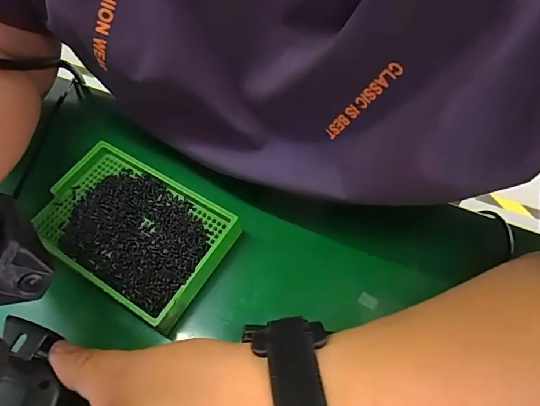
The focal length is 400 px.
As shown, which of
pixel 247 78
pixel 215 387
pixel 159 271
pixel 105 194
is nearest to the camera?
pixel 215 387

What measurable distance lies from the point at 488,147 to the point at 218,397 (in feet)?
0.54

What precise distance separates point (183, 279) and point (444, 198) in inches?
6.64

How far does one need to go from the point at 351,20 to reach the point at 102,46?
152 mm

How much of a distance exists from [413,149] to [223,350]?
13.2cm

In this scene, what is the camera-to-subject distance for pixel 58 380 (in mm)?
200

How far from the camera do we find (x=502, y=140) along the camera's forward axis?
0.599 feet

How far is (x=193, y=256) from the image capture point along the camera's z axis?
0.27 m

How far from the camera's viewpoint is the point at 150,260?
0.889 feet

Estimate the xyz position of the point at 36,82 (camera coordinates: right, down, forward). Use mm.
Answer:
(-182, -94, 308)

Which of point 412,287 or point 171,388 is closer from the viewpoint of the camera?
point 171,388

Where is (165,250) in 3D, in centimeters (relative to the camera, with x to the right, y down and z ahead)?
(-7.1, 3.3, 27.2)

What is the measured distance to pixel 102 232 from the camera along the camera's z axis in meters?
0.28

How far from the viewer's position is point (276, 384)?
16.9 centimetres

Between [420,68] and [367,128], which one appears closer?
[420,68]

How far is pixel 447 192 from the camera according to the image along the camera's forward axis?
0.23 metres

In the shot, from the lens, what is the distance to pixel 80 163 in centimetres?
31.4

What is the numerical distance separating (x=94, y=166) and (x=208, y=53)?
0.501ft

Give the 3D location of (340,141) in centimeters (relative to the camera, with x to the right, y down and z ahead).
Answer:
(4.1, -3.5, 22.9)

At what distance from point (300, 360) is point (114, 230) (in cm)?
17.3

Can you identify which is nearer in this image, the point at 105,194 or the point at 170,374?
the point at 170,374

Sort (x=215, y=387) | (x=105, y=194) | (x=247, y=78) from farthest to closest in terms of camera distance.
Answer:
(x=105, y=194), (x=247, y=78), (x=215, y=387)

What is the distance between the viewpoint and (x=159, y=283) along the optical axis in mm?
264
